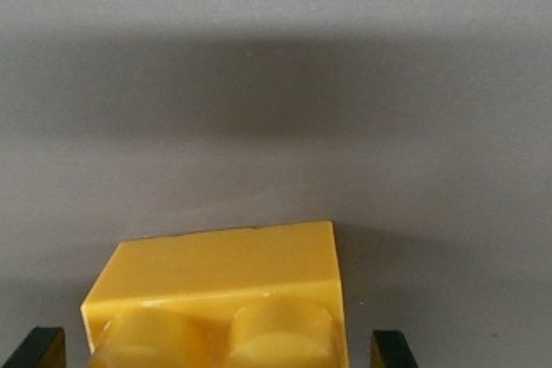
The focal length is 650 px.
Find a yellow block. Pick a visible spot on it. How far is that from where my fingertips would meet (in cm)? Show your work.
Where the fingertips would meet: pixel (218, 356), depth ≈ 16.4 cm
Yellow block: pixel (226, 316), depth ≈ 15.3 cm
Forward = object depth - fingertip depth = 15.3 - 16.4 = -1.1 cm
Right of the fingertips ≈ 0.3 cm
Down from the fingertips ≈ -1.4 cm
Total distance = sqrt(forward^2 + right^2 + down^2) = sqrt((-1.1)^2 + 0.3^2 + (-1.4)^2) = 1.8 cm
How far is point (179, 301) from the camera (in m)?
0.15
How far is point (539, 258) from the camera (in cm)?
18.5
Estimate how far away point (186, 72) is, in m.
0.18
